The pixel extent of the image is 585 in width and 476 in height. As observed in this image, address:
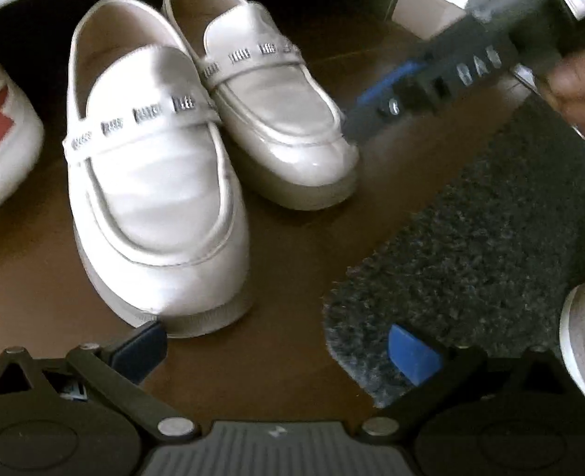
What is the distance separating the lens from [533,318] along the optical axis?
21.3cm

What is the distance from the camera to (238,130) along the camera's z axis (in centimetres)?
19.7

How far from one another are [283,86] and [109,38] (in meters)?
0.13

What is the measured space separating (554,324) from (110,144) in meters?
0.32

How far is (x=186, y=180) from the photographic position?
0.15 metres

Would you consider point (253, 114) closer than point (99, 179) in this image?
No

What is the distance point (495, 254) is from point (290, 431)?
0.23 metres

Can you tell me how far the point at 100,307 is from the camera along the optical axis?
0.559ft

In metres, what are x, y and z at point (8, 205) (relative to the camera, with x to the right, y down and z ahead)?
(-0.202, -0.025, 0.189)

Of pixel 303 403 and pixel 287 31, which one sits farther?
pixel 287 31

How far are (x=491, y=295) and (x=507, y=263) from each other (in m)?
0.04

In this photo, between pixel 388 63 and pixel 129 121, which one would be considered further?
pixel 388 63

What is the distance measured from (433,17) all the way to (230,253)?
0.48 metres

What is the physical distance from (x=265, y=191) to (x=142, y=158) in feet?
0.27

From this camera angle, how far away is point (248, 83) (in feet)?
0.65

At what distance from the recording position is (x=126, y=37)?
0.20m

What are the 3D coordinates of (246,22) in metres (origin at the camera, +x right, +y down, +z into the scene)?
(-0.029, -0.142, 0.198)

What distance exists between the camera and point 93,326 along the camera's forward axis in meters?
0.16

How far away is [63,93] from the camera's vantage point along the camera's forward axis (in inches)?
10.08

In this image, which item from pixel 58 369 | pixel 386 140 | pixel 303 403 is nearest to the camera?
pixel 58 369

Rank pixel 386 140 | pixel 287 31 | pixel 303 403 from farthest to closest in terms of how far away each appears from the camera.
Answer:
pixel 287 31 > pixel 386 140 > pixel 303 403

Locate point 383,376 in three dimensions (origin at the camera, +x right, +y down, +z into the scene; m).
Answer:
(0.049, 0.073, 0.173)

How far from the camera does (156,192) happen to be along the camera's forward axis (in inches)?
5.93
